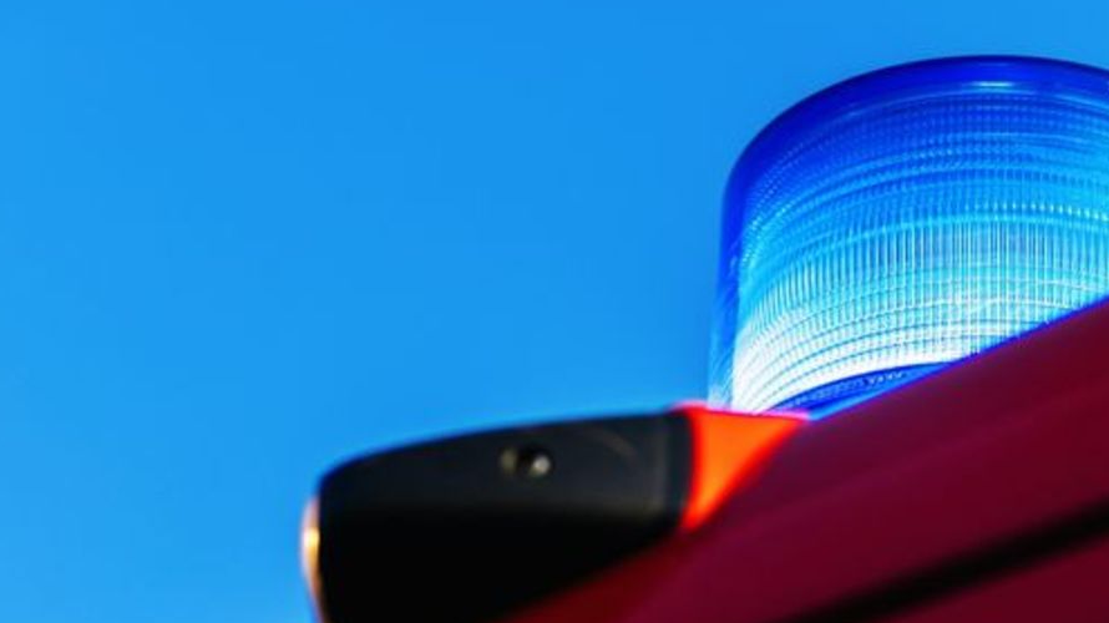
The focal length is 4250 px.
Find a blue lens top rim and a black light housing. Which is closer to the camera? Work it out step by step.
Blue lens top rim: at (997, 76), depth ≈ 124.6 cm
Black light housing: at (506, 520), depth ≈ 97.4 cm
Depths: 97.4 < 124.6
Closer to the camera: black light housing
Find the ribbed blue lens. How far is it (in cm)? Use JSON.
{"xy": [953, 219], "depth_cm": 122.0}
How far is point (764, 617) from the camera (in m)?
0.93
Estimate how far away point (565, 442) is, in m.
0.97
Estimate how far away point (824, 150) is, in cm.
125.1
